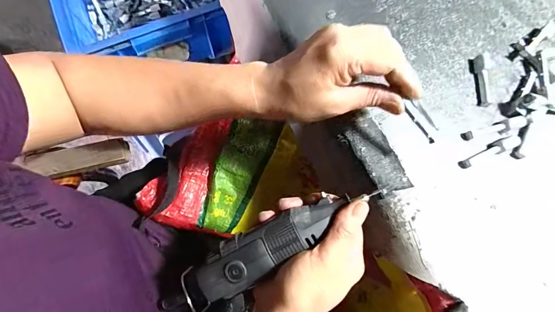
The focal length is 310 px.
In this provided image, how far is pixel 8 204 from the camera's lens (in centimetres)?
19.7

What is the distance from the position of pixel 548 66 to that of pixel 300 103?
0.292 m

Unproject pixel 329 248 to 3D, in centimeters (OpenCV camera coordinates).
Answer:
(4.1, 7.3, 24.5)

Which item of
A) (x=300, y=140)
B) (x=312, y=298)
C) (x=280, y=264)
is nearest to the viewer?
(x=312, y=298)

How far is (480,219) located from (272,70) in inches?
9.17

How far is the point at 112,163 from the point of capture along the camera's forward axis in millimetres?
362

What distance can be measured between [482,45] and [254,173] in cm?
31.8

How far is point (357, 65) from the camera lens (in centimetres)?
23.0

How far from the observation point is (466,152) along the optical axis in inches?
12.09

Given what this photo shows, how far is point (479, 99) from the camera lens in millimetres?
328

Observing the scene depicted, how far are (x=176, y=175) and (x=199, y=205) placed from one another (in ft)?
0.170

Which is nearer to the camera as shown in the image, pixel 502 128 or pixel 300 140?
pixel 502 128

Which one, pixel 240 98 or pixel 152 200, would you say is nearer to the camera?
pixel 240 98

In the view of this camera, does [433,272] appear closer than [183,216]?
Yes

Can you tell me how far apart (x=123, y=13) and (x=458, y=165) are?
685mm

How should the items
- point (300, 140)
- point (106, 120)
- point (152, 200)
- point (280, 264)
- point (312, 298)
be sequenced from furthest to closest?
point (300, 140)
point (152, 200)
point (106, 120)
point (280, 264)
point (312, 298)

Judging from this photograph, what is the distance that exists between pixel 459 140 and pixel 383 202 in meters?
0.106

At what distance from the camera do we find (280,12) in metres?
0.352

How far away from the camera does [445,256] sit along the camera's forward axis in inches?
10.65

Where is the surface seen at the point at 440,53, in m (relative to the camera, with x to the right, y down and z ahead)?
(0.183, -0.116, 0.347)

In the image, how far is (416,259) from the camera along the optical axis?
274 millimetres

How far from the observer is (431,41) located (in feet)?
1.151

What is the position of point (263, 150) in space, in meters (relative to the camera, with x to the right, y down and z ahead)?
(-0.021, -0.008, 0.445)
